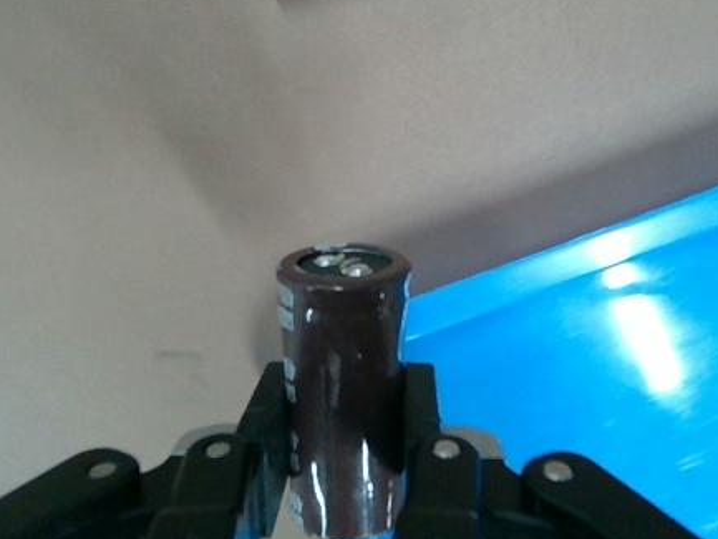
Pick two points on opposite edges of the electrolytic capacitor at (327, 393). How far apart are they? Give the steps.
Real size ≈ 2.5 cm
Opposite edges: (287, 393), (402, 393)
Size in pixels = 402 - 287 = 115 px
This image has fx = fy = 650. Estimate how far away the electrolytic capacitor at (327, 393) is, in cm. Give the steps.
Depth = focal length · real size / size in pixels = 650 · 2.5 / 115 = 14.1 cm
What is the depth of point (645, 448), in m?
0.27
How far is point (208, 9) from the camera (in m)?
0.22
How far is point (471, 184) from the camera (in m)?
0.24
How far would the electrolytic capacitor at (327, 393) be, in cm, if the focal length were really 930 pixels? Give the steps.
Depth = focal length · real size / size in pixels = 930 · 2.5 / 115 = 20.2 cm
